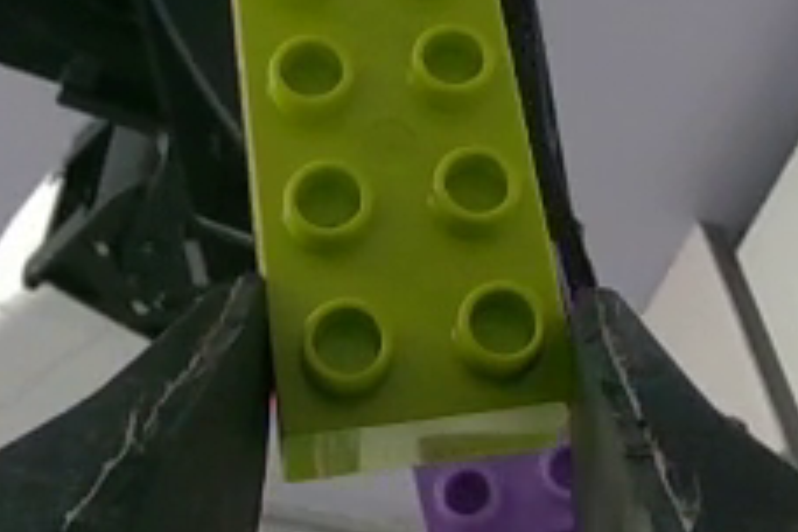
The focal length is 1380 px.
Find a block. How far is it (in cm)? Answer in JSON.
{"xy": [393, 180], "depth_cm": 15.0}
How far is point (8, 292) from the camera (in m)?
0.415
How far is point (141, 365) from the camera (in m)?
0.115
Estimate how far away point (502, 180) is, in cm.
15.0
